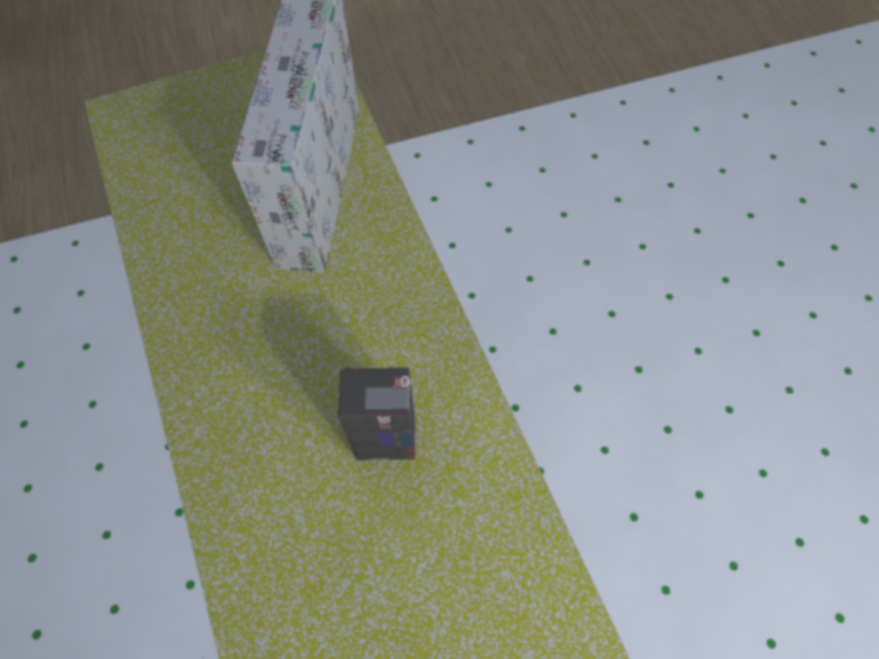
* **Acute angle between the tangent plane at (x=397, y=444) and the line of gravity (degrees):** 0
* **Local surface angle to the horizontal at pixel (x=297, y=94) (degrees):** 0
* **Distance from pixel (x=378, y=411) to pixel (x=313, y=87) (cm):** 20.9
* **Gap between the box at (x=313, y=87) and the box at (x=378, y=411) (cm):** 11.7
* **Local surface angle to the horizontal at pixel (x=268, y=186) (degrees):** 90
